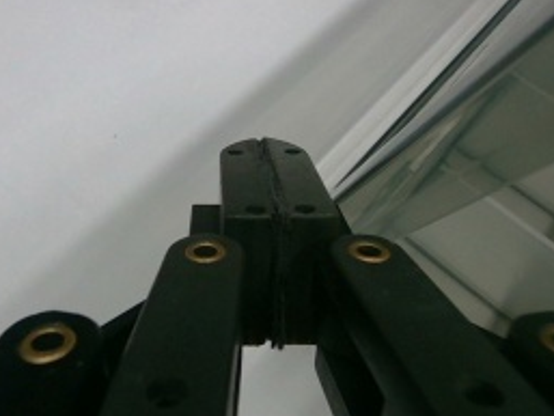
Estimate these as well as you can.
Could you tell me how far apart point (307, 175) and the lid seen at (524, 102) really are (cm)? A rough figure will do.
10
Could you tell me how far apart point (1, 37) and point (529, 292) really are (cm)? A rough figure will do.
22
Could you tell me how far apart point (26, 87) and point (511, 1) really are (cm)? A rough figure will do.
23
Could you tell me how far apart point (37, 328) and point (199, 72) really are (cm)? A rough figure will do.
15
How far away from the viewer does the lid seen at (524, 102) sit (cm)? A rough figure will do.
16
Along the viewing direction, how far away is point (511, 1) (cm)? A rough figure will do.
24
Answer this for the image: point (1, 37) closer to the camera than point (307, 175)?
No.
